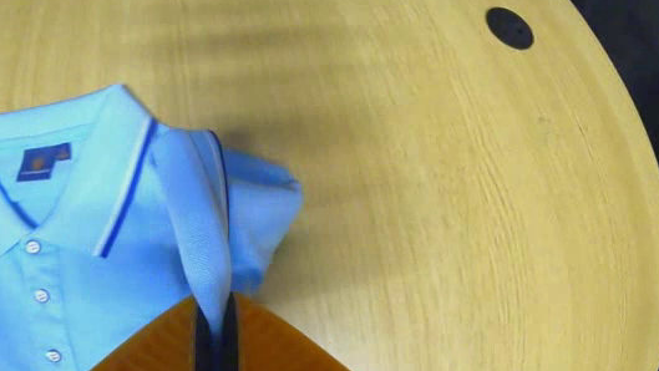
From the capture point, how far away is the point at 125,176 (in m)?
0.231

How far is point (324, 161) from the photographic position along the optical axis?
267mm

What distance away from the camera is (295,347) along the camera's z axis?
113 mm

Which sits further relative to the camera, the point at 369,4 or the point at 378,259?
the point at 369,4

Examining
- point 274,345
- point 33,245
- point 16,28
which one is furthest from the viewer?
point 16,28

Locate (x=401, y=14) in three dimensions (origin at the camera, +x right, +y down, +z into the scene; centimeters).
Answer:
(7.5, -16.9, 32.8)

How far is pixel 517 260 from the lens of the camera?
27.1cm

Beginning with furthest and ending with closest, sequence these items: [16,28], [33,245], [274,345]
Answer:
[16,28]
[33,245]
[274,345]

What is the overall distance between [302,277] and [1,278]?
199 millimetres

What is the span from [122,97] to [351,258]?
19.9cm

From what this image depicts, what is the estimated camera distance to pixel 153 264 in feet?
0.719

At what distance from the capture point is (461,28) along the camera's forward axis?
33.7cm

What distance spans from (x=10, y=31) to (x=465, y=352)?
1.581 feet

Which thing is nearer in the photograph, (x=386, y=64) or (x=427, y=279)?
(x=427, y=279)

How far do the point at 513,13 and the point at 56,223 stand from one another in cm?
47.1

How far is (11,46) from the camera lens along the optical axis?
246mm

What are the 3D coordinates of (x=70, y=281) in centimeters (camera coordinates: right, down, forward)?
(-15.2, 7.5, 20.2)

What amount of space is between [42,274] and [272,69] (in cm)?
23.3

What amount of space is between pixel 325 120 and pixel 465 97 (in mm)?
123

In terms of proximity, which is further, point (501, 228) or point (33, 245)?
point (501, 228)

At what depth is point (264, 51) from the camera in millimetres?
289

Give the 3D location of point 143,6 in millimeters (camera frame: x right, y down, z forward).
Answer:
(-155, -176, 284)

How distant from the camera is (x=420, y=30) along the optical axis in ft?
1.067
